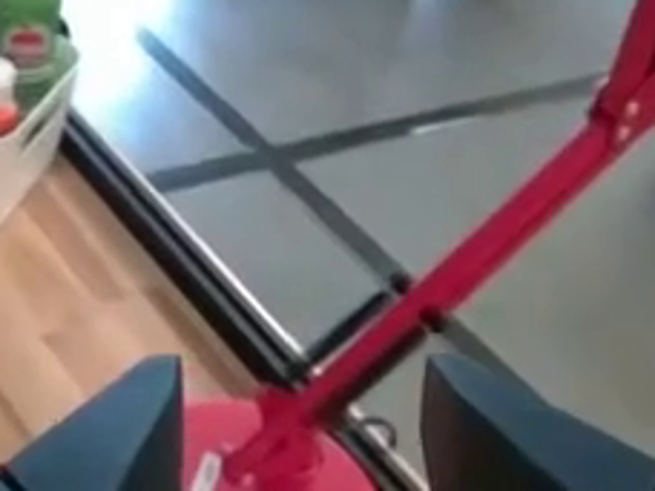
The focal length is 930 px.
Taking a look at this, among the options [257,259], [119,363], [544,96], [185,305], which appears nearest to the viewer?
[119,363]

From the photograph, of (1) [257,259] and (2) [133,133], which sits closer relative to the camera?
(1) [257,259]

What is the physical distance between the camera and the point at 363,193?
2.241 meters

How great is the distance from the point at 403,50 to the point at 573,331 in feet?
3.859

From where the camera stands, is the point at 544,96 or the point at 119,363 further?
the point at 544,96

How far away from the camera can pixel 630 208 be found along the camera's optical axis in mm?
2563

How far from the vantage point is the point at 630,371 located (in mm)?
2045

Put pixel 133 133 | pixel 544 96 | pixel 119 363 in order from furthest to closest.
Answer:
pixel 544 96 > pixel 133 133 > pixel 119 363

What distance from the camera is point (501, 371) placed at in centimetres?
192.0

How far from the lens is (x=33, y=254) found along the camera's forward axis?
0.558m

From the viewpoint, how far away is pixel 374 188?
2268 mm

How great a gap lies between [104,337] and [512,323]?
161.5 cm

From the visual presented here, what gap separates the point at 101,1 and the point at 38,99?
2153 mm

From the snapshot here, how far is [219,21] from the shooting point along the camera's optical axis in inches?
106.32

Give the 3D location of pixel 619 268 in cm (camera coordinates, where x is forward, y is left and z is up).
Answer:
(233.2, -69.6, -5.5)

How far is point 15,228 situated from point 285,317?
50.69 inches

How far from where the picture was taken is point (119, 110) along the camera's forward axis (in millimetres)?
2216

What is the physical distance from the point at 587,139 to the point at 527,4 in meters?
3.247

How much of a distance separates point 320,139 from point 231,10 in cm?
65.8

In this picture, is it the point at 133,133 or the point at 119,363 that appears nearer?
the point at 119,363

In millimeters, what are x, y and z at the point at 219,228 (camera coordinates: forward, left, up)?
(1986, 234, 38)

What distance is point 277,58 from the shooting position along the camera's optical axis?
263.5 cm

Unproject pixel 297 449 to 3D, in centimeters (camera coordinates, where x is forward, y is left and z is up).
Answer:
(41.3, 1.4, -9.0)
